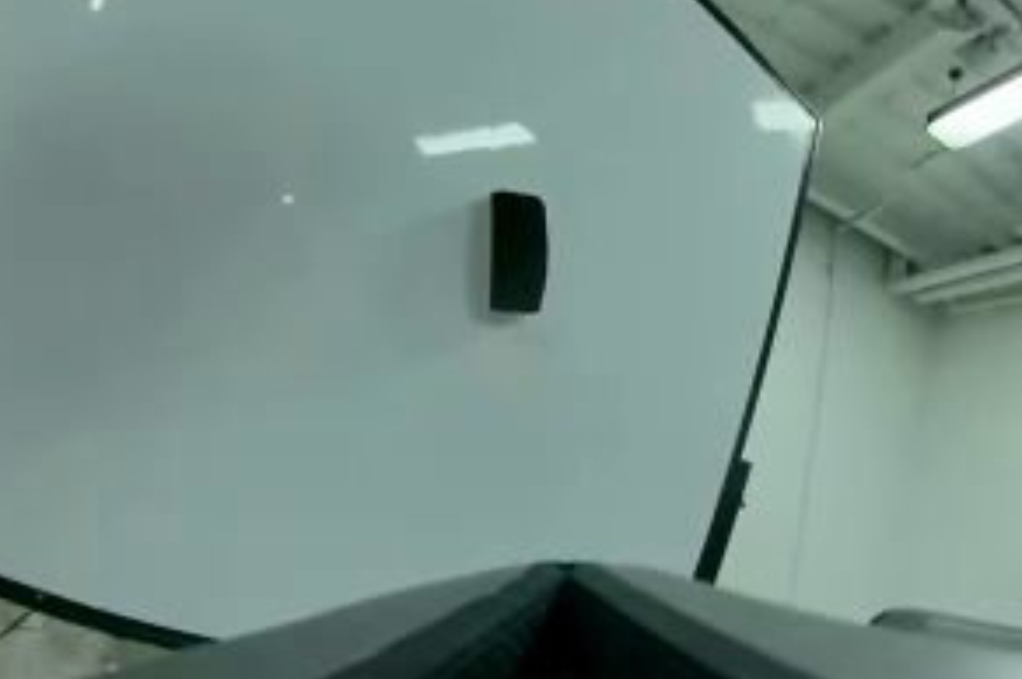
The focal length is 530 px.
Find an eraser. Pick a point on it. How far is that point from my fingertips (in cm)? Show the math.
Where the fingertips would meet: at (609, 560), depth ~ 11.0 cm
Eraser: at (516, 253), depth ~ 45.4 cm
Forward = object depth - fingertip depth = 45.4 - 11.0 = 34.4 cm
Right of the fingertips ~ -5.7 cm
Down from the fingertips ~ -10.9 cm
Straight-line distance = sqrt(forward**2 + right**2 + down**2) = sqrt(34.4**2 + (-5.7)**2 + (-10.9)**2) = 36.5 cm
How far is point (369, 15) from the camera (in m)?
0.40
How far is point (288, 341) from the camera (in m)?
0.37
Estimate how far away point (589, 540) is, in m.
0.53
